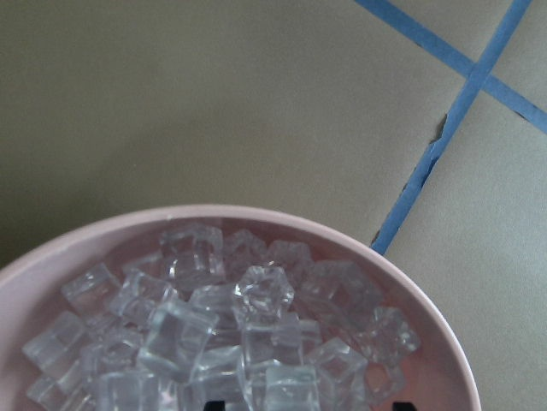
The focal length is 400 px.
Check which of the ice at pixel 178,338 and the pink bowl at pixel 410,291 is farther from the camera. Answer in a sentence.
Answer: Between the ice at pixel 178,338 and the pink bowl at pixel 410,291, the one lying at greater depth is the ice.
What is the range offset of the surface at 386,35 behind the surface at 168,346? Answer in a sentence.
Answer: The additional distance from the camera to the surface at 386,35, beyond the surface at 168,346, is 2.5 in.
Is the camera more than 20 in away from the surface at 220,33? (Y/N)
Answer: N
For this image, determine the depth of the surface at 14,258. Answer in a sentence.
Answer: The camera sees the surface at 14,258 at a depth of 8.2 in.
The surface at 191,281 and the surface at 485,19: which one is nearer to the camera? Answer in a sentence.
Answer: Depth-wise, of the surface at 191,281 and the surface at 485,19, the nearer is the surface at 191,281.
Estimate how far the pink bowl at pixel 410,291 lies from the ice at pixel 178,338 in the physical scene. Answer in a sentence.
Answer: The estimated distance from the pink bowl at pixel 410,291 to the ice at pixel 178,338 is 3.5 in.
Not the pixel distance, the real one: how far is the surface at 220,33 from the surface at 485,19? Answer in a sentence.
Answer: The surface at 220,33 and the surface at 485,19 are 6.0 in apart.
